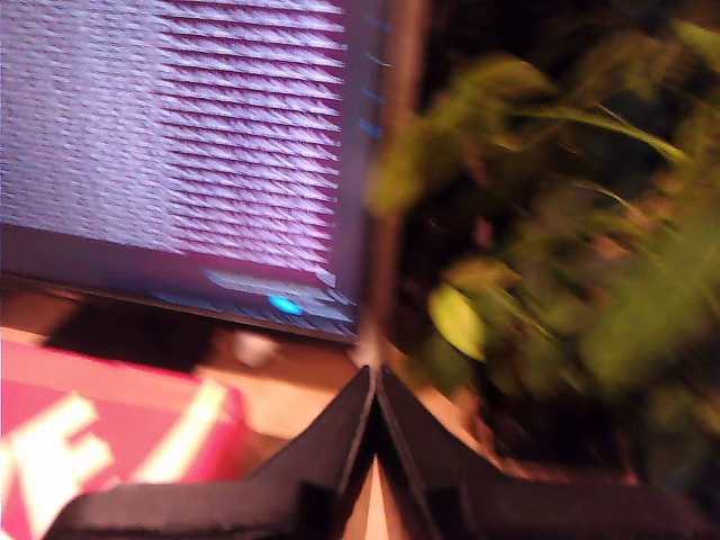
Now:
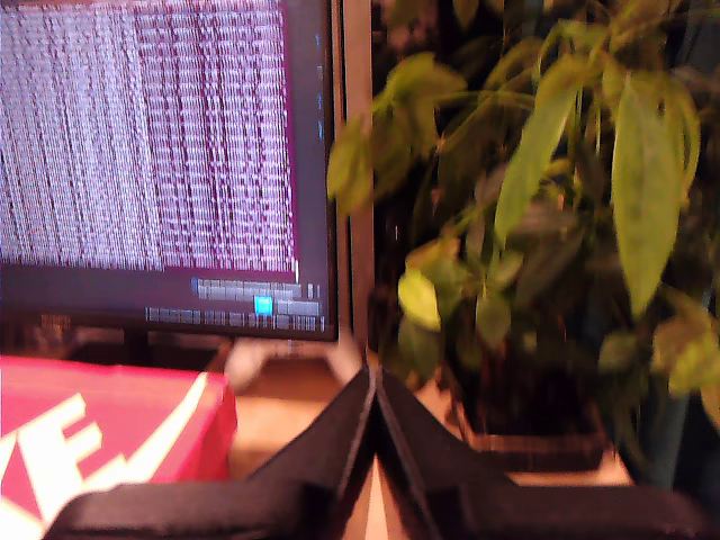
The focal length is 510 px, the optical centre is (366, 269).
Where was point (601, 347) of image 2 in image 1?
[652, 398]
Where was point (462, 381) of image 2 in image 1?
[487, 393]
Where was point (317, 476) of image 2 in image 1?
on the gripper
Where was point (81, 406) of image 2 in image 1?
[84, 408]
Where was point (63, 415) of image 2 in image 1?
[65, 418]
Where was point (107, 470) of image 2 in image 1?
hidden
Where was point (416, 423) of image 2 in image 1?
on the gripper
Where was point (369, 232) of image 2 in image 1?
[403, 219]
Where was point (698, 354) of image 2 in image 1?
out of view
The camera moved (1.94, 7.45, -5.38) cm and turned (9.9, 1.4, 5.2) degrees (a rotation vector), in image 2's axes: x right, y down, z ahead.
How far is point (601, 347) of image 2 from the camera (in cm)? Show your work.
In image 1: (652, 398)
Lens distortion: small
Corrected for the turn = (652, 398) rotated by (-9.9, -1.4, -5.2) degrees = (666, 466)
Parallax in y = 466 − 347 = 119 px
Pixels from centre = 466 − 269 = 197 px
Depth = (focal length × move down − pixels from centre × move ahead) ÷ parallax = (510 × 7.45 − 197 × (-5.38)) ÷ 119 = (3799.5 − (-1059.86)) ÷ 119 = 4859.36 ÷ 119 = 40.8 cm
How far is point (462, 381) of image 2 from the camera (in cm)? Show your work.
In image 1: (487, 393)
Lens distortion: small
Corrected for the turn = (487, 393) rotated by (-9.9, -1.4, -5.2) degrees = (496, 478)
Parallax in y = 478 − 381 = 97 px
Pixels from centre = 478 − 269 = 209 px
Depth = (focal length × move down − pixels from centre × move ahead) ÷ parallax = (510 × 7.45 − 209 × (-5.38)) ÷ 97 = (3799.5 − (-1124.42)) ÷ 97 = 4923.92 ÷ 97 = 50.8 cm
